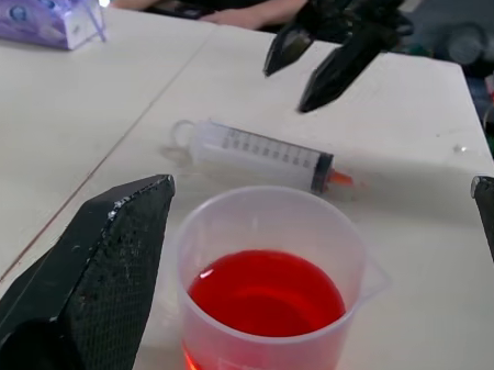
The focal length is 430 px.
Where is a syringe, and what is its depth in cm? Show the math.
Pixel: (290, 165)
Edges: (172, 135), (352, 178)
Apparent size = √((352 - 172)² + (178 - 135)²) = 185 px
True size ≈ 18.2 cm
Depth = focal length · true size / apparent size = 430 · 18.2 / 185 = 42.3 cm
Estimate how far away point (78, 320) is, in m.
0.059
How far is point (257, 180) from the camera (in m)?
0.391
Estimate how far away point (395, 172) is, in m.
0.428
